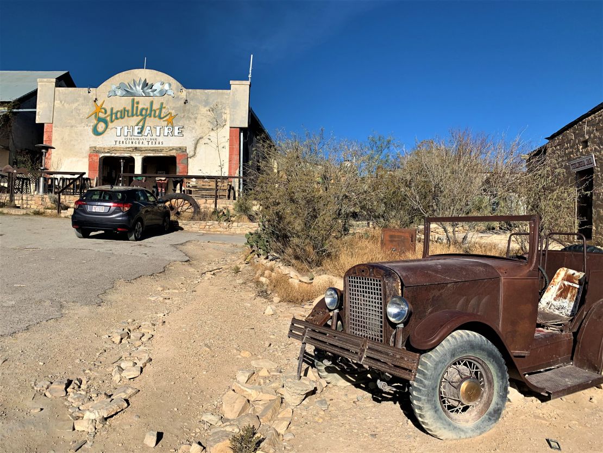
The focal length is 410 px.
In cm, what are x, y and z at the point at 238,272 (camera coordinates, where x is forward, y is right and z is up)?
(832, -129, -94)

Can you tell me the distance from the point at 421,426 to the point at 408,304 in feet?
3.16

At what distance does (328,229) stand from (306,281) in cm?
140

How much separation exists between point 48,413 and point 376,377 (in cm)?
272

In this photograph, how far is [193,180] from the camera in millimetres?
20844

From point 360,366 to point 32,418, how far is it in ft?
8.27

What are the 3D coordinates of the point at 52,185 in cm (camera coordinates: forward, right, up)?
(1998, -1228, 203)

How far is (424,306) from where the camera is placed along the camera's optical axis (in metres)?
3.12

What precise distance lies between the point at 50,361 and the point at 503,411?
412cm

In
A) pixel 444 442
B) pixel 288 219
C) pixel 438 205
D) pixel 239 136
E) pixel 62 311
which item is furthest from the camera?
pixel 239 136

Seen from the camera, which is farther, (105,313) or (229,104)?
(229,104)

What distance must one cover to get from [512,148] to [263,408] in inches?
419

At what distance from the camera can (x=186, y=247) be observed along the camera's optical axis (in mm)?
11055

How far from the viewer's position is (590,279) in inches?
151

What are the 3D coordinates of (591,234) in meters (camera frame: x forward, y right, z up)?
(11.82, 8.45, -0.24)

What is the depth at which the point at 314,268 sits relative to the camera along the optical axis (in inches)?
298

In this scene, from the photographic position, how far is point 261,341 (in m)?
4.85

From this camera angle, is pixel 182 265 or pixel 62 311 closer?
pixel 62 311

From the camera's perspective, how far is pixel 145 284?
706 cm

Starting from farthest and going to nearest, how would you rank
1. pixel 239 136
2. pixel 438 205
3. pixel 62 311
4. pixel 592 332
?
pixel 239 136 > pixel 438 205 > pixel 62 311 > pixel 592 332

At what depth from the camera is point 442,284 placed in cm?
317

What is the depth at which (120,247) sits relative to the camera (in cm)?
1014
